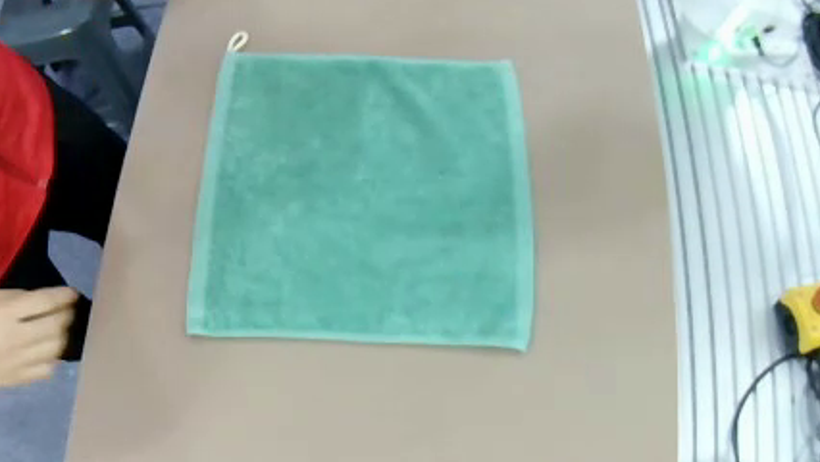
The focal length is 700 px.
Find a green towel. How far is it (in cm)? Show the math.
Position in the image: (366, 197)
Opposite edges: (200, 191), (529, 206)
Apparent size = sqrt((529 - 200)^2 + (206 - 191)^2) = 329 px
Physical size ≈ 34.7 cm
Depth = focal length * physical size / apparent size = 700 * 34.7 / 329 = 73.8 cm
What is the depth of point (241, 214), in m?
0.718
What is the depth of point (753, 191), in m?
0.839
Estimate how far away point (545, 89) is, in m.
0.743
